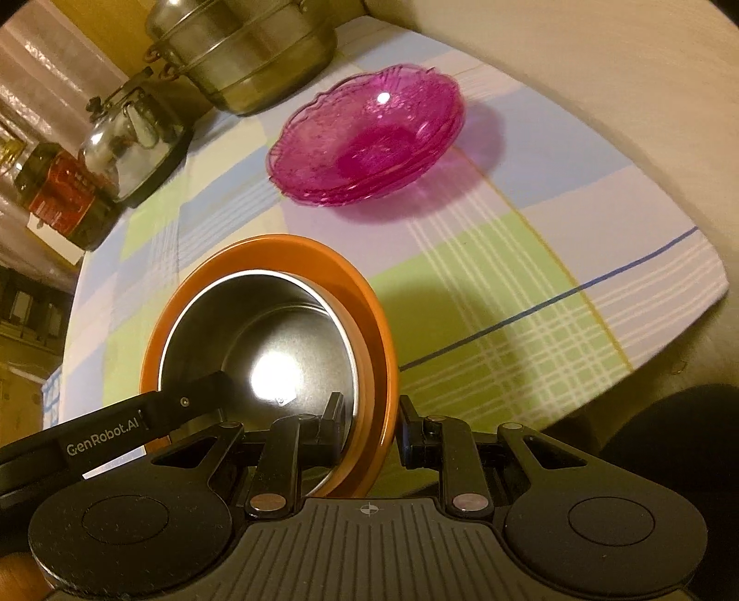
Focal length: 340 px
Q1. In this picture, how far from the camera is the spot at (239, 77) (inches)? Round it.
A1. ~16 inches

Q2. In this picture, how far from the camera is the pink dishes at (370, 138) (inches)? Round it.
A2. ~12 inches

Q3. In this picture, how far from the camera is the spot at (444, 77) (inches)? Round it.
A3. ~10 inches

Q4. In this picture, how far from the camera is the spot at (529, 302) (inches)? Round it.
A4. ~8 inches

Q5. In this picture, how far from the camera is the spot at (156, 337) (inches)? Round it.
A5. ~6 inches

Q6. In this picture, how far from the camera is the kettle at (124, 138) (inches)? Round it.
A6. ~18 inches

